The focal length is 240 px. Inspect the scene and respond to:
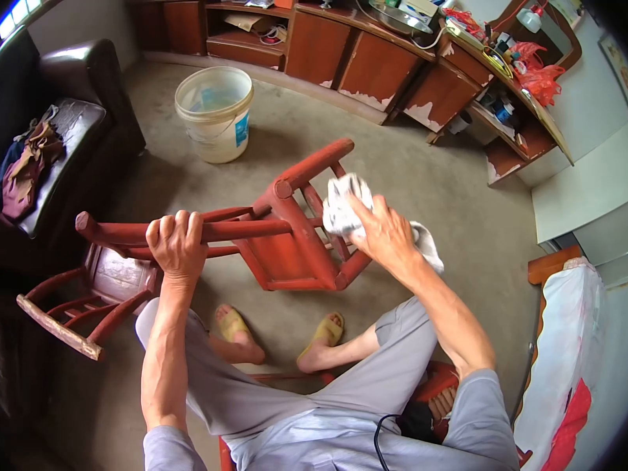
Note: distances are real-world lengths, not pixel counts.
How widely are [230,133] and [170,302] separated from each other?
2.279ft

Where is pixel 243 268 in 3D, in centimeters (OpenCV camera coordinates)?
(-26.1, 12.3, 86.3)

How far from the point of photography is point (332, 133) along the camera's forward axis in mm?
1119

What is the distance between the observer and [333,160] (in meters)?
0.57

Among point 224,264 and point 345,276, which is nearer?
point 345,276

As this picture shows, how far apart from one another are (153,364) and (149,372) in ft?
0.06

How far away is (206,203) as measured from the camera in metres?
0.91

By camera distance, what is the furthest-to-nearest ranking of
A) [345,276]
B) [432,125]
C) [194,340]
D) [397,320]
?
[432,125] > [397,320] > [345,276] > [194,340]

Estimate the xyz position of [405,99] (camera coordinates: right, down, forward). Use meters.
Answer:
(0.482, -0.707, 1.053)

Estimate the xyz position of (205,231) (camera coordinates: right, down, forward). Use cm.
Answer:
(-18.8, -0.7, 39.2)

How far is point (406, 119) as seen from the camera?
122.6 cm

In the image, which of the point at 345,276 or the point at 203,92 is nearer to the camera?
the point at 345,276

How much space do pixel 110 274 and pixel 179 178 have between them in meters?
0.51

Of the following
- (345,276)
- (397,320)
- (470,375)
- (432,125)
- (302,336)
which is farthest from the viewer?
(432,125)

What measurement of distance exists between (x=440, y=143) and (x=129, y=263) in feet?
5.71

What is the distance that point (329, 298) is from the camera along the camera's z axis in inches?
34.37

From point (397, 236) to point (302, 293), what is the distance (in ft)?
1.89

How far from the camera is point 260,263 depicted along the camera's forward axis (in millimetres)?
712

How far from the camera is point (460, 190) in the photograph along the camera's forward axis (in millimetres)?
1265

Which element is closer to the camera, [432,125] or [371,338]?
[371,338]

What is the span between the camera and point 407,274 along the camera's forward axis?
372mm

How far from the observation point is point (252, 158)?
3.326ft

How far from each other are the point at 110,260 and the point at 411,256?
84.0 cm
